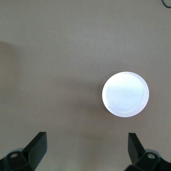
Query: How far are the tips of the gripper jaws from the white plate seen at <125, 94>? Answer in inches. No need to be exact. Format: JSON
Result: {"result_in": 17}
